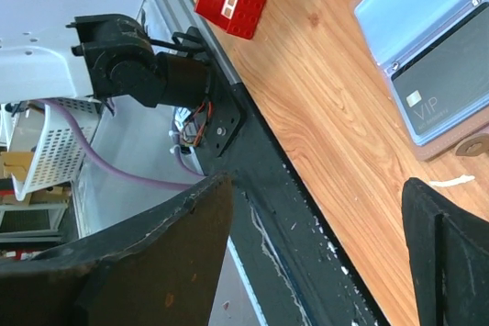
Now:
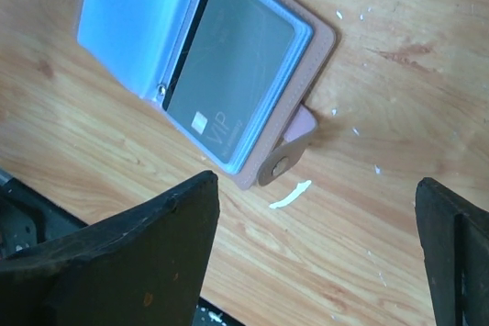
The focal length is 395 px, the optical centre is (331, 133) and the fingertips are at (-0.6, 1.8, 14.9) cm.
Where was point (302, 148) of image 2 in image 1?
[488, 146]
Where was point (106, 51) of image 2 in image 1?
[372, 26]
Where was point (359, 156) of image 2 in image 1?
out of view
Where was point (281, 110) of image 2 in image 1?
[482, 115]
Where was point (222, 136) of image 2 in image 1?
[426, 114]
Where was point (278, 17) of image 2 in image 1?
out of view
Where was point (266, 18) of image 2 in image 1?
out of view
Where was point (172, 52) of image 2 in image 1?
[418, 44]
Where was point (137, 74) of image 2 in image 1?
[384, 49]
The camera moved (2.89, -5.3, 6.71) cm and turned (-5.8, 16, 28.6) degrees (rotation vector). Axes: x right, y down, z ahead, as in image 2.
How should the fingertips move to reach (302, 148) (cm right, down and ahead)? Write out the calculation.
In image 1: (488, 146)
Lens distortion: small
Without the rotation = (488, 146) rotated by (5.8, -16, -28.6) degrees = (354, 61)
Parallax in y = 61 − 148 = -87 px
Pixels from centre = 61 − 133 = -72 px
Depth = (focal length × move down − pixels from centre × move ahead) ÷ parallax = (395 × (-5.3) − (-72) × 6.71) ÷ (-87) = (-2093.5 − (-483.12)) ÷ (-87) = -1610.38 ÷ (-87) = 18.5 cm
Right of the camera = (x − centre x) × depth ÷ focal length = (302 − 331) × 18.5 ÷ 395 = -1.4 cm
Down from the camera = (y − centre y) × depth ÷ focal length = (148 − 133) × 18.5 ÷ 395 = 0.7 cm
Offset = (right, down, depth) − fingertips = (-1.4, 0.7, 18.5) − (-0.6, 1.8, 14.9) = (-0.8, -1.1, 3.6) cm
Would closing now pinch that exact spot? no
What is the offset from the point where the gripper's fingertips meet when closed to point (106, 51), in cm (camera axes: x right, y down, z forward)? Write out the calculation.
In image 1: (372, 26)
Lens distortion: small
Without the rotation = (372, 26) rotated by (5.8, -16, -28.6) degrees = (194, 0)
Parallax in x = 194 − 106 = 88 px
Pixels from centre = 194 − 331 = -137 px
Depth = (focal length × move right − pixels from centre × move ahead) ÷ parallax = (395 × 2.89 − (-137) × 6.71) ÷ 88 = (1141.55 − (-919.27)) ÷ 88 = 2060.82 ÷ 88 = 23.4 cm
Right of the camera ≈ -13.5 cm
Down from the camera ≈ -4.9 cm
Offset = (right, down, depth) − fingertips = (-13.5, -4.9, 23.4) − (-0.6, 1.8, 14.9) = (-12.9, -6.7, 8.5) cm
Would closing now pinch that exact spot? no
